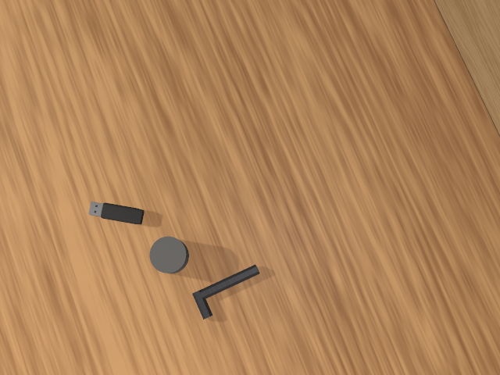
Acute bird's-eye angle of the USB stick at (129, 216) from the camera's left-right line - 10°
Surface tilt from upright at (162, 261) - 90°
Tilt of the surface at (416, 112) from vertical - 90°
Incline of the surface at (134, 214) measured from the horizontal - 2°
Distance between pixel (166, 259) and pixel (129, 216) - 0.056 m
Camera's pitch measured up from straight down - 9°
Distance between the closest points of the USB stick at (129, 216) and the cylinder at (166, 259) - 0.024 m
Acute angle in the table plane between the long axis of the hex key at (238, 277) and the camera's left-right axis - 25°
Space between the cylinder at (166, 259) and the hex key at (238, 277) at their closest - 0.023 m
